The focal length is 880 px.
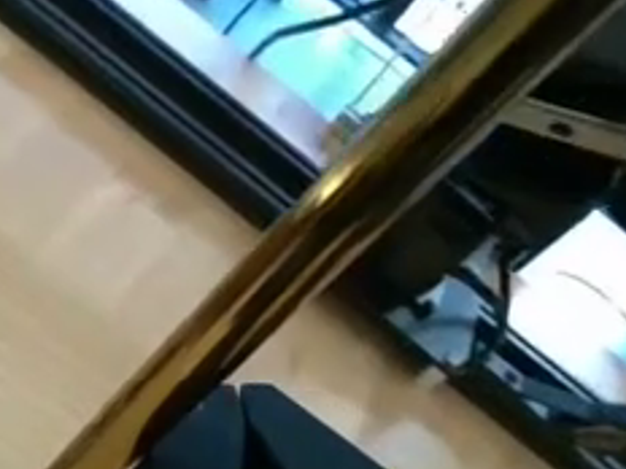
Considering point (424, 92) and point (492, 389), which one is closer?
point (424, 92)

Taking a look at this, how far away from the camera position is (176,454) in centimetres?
8.1

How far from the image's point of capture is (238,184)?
1.744 feet

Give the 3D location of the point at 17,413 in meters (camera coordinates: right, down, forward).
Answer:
(-0.122, 0.074, 0.345)

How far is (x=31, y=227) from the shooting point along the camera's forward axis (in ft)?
1.365

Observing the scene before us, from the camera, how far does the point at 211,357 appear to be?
8.7 cm

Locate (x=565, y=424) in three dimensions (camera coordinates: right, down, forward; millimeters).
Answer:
(148, 115, 557)

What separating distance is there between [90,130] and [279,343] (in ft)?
0.537

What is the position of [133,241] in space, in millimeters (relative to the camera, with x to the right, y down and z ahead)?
(-96, 3, 459)

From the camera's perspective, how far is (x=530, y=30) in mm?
73

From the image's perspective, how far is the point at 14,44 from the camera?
1.662ft

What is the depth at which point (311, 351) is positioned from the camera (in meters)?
0.492

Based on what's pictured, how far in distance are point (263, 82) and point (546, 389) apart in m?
0.285

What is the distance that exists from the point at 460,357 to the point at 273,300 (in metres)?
0.466

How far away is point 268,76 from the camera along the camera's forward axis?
65.9 centimetres

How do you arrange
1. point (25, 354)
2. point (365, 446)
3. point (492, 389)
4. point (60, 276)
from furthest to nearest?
point (492, 389)
point (365, 446)
point (60, 276)
point (25, 354)

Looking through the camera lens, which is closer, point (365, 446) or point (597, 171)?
point (597, 171)

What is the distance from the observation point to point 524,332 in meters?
0.615

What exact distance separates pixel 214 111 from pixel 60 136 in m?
0.121

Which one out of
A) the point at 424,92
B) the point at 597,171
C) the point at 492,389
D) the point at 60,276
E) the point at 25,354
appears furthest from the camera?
the point at 492,389

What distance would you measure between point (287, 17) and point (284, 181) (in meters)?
2.480

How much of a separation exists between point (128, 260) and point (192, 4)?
2324 mm

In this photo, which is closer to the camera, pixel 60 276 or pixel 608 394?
pixel 60 276
